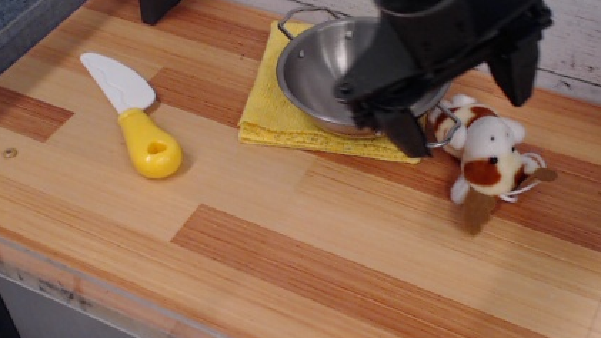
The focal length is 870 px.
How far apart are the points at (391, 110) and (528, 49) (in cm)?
6.7
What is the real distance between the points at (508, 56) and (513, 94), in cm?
4.1
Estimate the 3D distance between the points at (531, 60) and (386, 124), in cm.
7.3
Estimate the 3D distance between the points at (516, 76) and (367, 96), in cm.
7.1
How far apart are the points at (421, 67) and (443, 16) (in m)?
0.030
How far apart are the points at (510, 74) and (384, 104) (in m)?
0.064
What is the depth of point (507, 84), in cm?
42.6
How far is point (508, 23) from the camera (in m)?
0.385
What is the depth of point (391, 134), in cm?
40.0
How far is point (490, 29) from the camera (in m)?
0.374
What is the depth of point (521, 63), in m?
0.395
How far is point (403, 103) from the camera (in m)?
0.392
